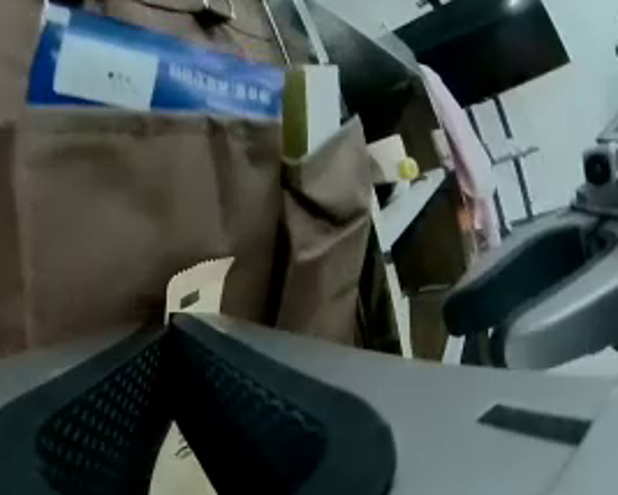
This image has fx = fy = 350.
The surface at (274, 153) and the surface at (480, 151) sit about 120.6 cm from each other.
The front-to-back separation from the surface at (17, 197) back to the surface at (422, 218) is 94.5 cm.
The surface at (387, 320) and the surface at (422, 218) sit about 77.4 cm from each other.
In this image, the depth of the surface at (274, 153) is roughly 13.3 cm.
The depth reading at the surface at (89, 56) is 8.9 cm.
